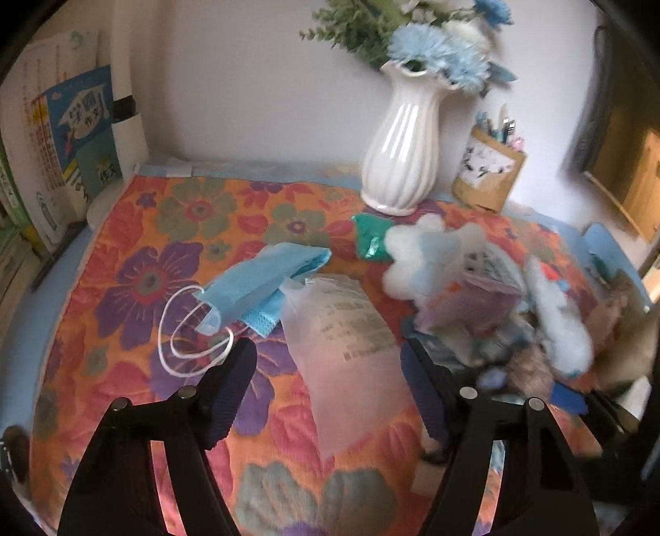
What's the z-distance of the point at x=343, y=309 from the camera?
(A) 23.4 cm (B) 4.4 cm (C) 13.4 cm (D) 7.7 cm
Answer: C
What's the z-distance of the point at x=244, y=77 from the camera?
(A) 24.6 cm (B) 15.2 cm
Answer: A
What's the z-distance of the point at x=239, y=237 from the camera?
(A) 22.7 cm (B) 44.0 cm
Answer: A
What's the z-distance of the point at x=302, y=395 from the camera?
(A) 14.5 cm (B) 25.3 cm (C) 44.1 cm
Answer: A
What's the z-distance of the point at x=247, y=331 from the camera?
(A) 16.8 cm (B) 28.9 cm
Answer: A
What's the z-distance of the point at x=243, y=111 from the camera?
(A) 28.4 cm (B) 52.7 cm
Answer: A
